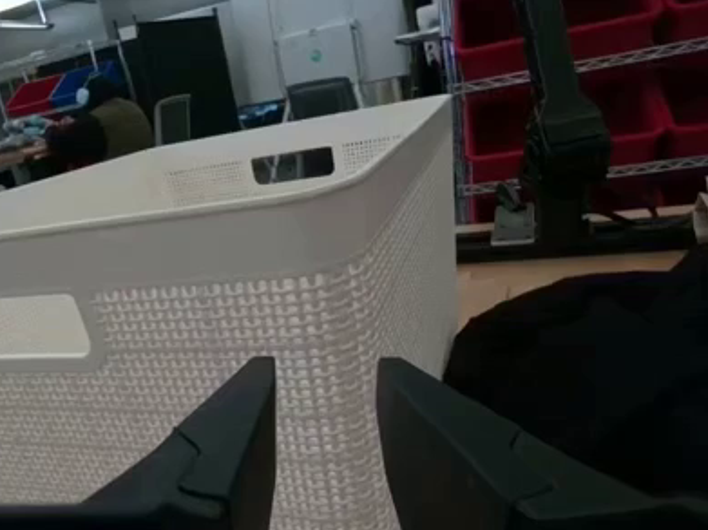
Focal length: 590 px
Is the gap between the fingertips and the white bin @ x=149, y=297 smaller than 4.3 in? yes
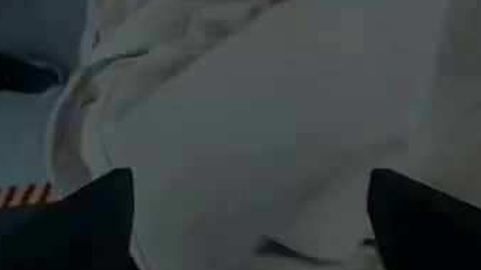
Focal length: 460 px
Is the gap between the fingertips and the beige garment @ x=320, y=62 smaller than 0.84 in? no
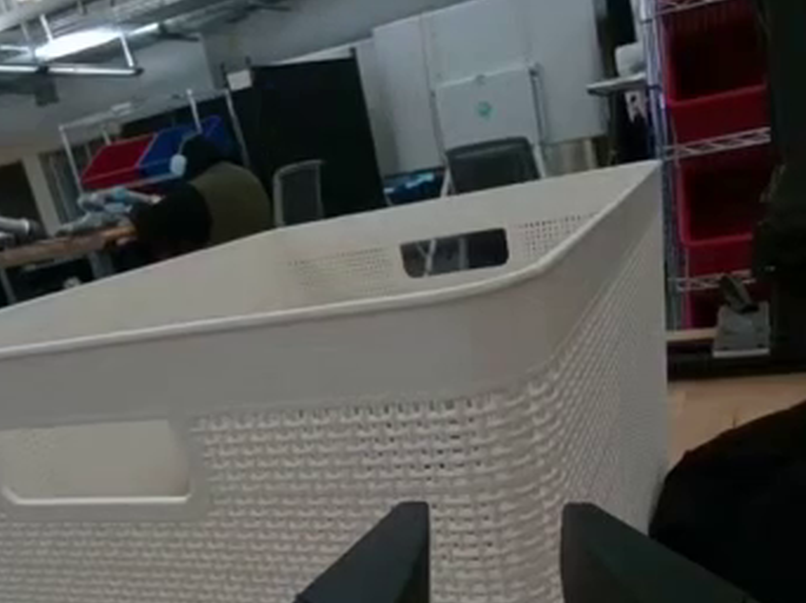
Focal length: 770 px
Is the gap between the fingertips and the bin @ x=220, y=448 smaller than 2 in? no
